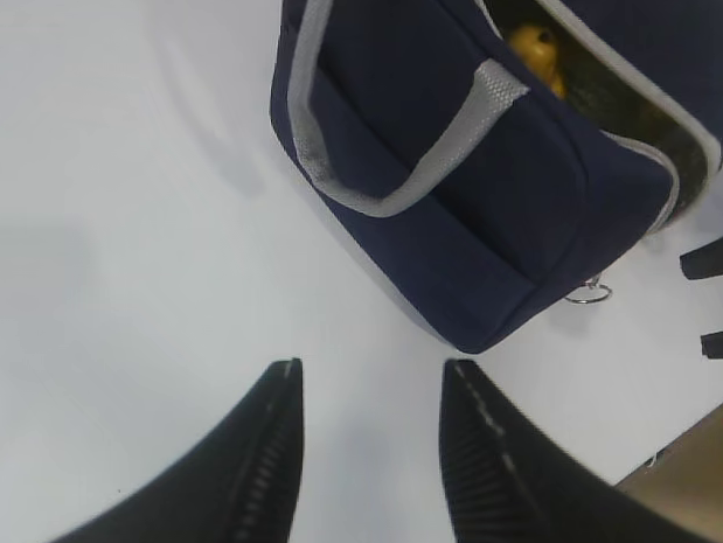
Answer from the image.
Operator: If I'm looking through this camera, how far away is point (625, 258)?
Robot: Approximately 41.1 centimetres.
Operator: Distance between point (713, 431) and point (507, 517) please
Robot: About 36.5 centimetres, straight-line.
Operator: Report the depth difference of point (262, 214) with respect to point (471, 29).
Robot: I'd say 18.2 centimetres.
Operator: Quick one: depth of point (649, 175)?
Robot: Looks like 22.7 centimetres.
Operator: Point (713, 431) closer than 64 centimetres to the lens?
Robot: Yes.
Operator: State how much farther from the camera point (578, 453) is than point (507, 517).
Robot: About 28.7 centimetres further away.
